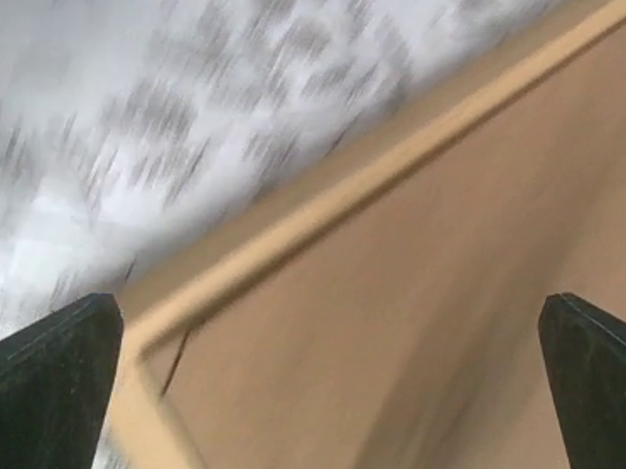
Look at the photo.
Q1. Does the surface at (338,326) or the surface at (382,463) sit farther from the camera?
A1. surface at (382,463)

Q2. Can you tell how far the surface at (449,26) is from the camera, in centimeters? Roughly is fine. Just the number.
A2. 23

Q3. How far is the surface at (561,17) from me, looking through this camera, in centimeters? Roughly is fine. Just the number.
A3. 26

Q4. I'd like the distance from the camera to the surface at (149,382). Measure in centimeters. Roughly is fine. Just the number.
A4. 20

